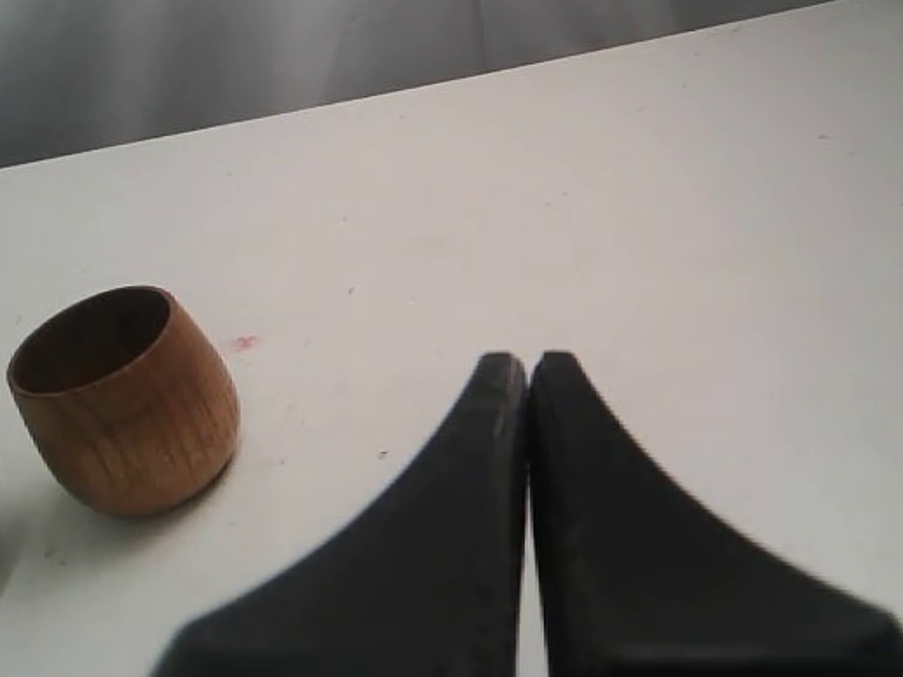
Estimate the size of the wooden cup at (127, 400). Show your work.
Physical size ≈ 9.4 cm
Edges: (75, 305), (184, 502)
Apparent size = √((184 - 75)² + (502 - 305)²) = 225 px
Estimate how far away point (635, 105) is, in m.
0.599
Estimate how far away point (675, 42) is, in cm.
67.1
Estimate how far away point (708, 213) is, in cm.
47.5
